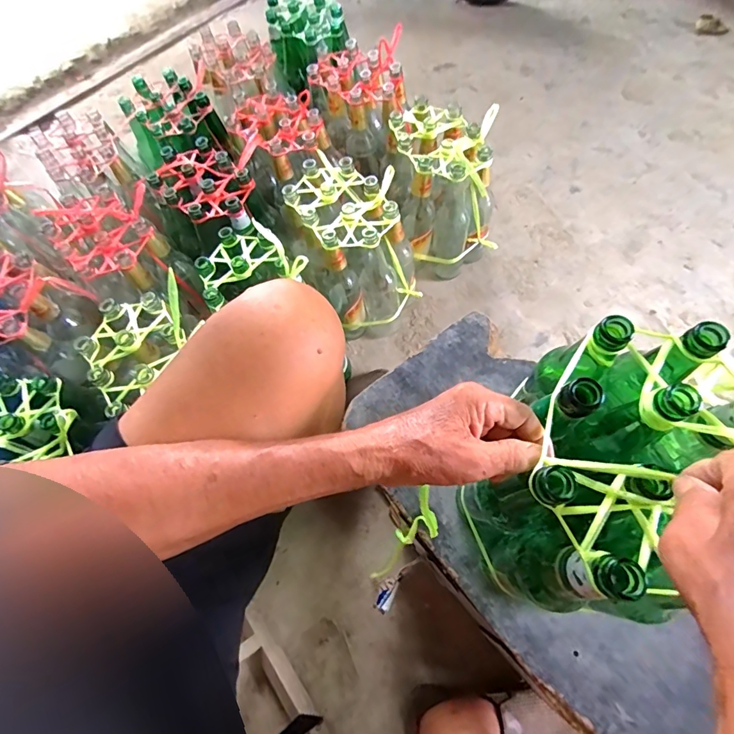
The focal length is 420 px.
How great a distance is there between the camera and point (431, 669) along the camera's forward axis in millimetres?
655

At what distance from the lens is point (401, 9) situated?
1463 millimetres

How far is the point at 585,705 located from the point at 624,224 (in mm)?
1001

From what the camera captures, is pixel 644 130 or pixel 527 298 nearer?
pixel 527 298

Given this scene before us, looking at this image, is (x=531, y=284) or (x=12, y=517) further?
(x=531, y=284)

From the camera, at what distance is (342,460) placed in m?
0.290

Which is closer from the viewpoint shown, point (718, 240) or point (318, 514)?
point (318, 514)

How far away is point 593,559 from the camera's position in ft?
0.941

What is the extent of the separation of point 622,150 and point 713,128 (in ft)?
0.940

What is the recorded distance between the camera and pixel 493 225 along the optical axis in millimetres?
1053

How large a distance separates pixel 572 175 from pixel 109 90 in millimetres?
1549

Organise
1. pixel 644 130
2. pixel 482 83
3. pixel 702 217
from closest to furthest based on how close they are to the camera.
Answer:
pixel 702 217, pixel 644 130, pixel 482 83

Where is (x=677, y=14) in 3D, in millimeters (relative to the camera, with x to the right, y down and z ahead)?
(1082, -1227, 1469)

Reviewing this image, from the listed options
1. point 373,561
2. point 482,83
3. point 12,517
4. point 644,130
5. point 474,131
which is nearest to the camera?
point 12,517

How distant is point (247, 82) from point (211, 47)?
0.153 metres

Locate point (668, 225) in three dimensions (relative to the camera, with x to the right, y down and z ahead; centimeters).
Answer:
(73.9, -34.6, 103.3)

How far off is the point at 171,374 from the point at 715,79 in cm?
178.8

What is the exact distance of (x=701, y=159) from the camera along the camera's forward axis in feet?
3.699

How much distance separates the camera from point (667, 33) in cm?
142.0

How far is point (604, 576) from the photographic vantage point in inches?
10.92

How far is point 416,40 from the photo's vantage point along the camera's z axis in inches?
55.33

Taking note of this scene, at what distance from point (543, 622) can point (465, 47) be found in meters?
1.648

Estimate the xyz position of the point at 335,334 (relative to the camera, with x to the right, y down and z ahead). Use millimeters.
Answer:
(-25, -27, 345)
